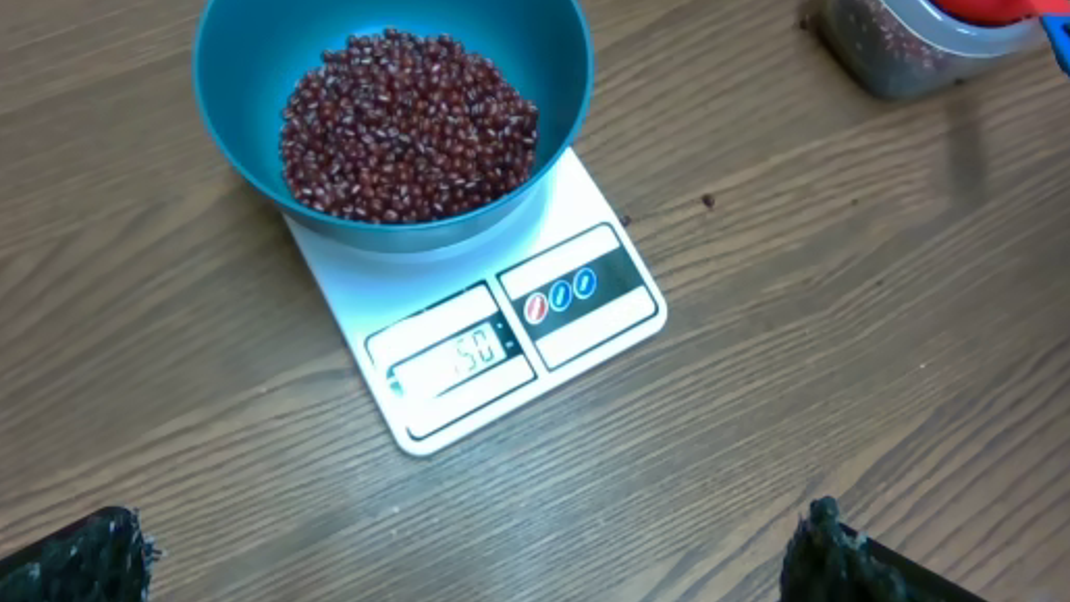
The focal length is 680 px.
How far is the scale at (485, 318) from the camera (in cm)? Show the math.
True size ≈ 15.1 cm
Opposite edges: (347, 344), (611, 212)
Size in pixels = √((611 − 347)² + (344 − 212)²) = 295 px
Distance from the camera = focal length × true size ÷ size in pixels = 680 × 15.1 ÷ 295 = 34.8 cm
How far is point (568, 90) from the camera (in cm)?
30.4
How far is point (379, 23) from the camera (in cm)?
35.3
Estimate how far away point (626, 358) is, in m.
0.351
